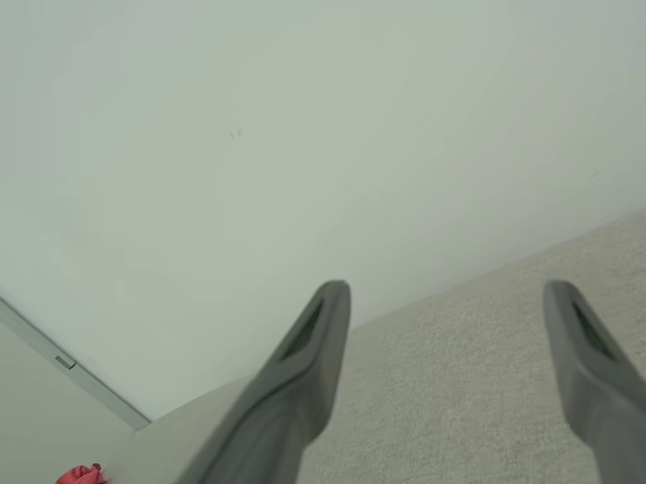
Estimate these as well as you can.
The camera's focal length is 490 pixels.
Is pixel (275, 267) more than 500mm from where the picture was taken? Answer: Yes.
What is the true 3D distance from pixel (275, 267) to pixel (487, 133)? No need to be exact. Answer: 396mm.
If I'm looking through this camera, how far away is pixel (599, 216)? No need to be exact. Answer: 569mm.
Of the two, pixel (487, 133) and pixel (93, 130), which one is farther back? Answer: Pixel (93, 130).
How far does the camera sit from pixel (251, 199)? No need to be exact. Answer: 755mm.
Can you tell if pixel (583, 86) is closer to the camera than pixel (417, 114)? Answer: Yes.
